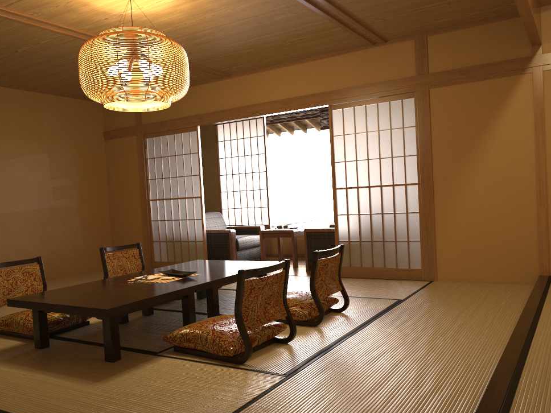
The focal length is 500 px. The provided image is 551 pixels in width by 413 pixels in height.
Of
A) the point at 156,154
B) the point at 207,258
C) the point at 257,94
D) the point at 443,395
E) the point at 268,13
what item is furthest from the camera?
the point at 156,154

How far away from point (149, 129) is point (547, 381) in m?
6.03

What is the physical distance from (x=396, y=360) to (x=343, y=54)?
12.3 ft

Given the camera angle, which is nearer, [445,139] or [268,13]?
[268,13]

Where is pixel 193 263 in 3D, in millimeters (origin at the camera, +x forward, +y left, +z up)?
(4765, 780, -543)

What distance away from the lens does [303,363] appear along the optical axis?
282 cm

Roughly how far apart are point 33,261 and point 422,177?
374 centimetres

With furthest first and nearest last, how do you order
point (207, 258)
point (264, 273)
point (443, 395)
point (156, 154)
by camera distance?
point (156, 154)
point (207, 258)
point (264, 273)
point (443, 395)

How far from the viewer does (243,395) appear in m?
2.40

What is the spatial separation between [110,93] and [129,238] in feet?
13.8

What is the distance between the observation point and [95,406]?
7.75 ft

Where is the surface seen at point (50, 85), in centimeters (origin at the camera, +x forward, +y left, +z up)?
(632, 282, 152)

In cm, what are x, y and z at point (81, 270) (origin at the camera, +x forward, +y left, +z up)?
(714, 277, -91)

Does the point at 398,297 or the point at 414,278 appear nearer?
the point at 398,297

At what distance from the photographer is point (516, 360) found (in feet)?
7.94

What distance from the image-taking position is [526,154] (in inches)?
184

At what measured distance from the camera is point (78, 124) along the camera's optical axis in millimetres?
7216

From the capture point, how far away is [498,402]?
1.97 metres

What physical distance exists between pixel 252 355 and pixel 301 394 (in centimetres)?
68

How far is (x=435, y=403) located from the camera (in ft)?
7.23

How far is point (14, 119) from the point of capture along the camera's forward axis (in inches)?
252

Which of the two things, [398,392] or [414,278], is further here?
[414,278]

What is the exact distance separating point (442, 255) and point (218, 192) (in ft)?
14.7
